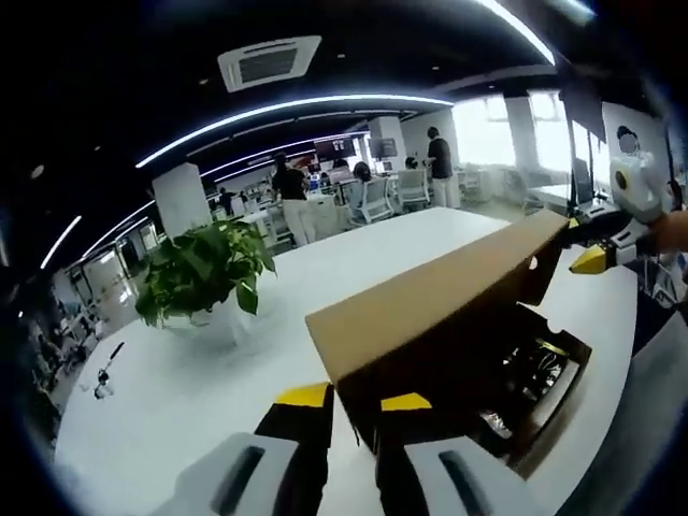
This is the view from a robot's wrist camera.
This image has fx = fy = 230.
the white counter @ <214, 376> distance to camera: 0.394 metres
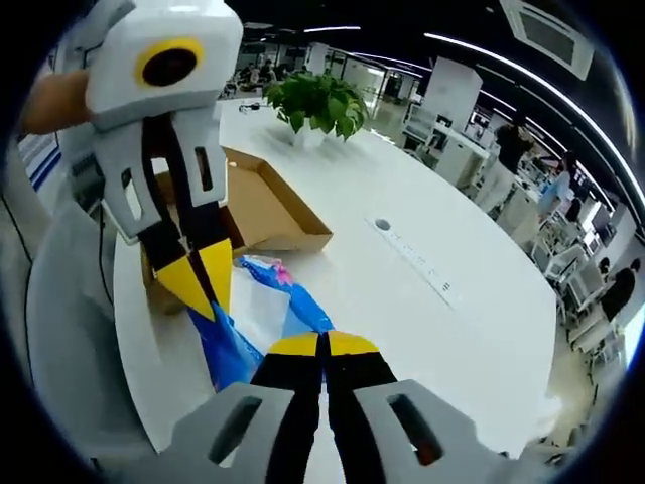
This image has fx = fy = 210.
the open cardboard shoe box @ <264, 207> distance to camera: 0.393 metres
